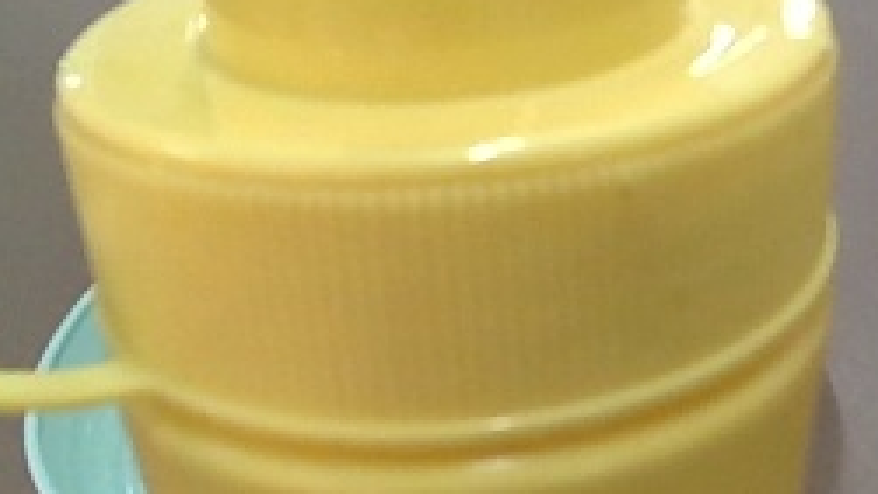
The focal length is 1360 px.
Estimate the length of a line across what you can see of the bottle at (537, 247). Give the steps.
Real size ≈ 5.0 cm
Endpoints: (89, 247), (830, 247)
Size in pixels = 830 − 89 = 741 px
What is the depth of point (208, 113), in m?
0.084
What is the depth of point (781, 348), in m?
0.093
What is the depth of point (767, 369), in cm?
9.3
